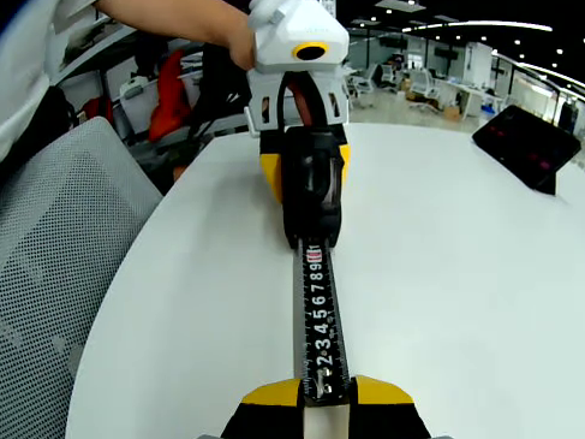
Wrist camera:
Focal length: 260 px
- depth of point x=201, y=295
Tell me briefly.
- From the viewpoint of this photo, point x=201, y=295 is 0.180 meters away.
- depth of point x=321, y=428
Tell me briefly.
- From the viewpoint of this photo, point x=321, y=428 is 0.097 meters away.
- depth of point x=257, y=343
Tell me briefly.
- From the viewpoint of this photo, point x=257, y=343 is 0.145 meters away.
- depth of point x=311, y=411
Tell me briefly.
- From the viewpoint of this photo, point x=311, y=411 is 0.102 meters away.
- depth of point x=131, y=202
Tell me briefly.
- From the viewpoint of this photo, point x=131, y=202 is 0.288 meters away.
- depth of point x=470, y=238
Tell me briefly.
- From the viewpoint of this photo, point x=470, y=238 is 0.200 meters away.
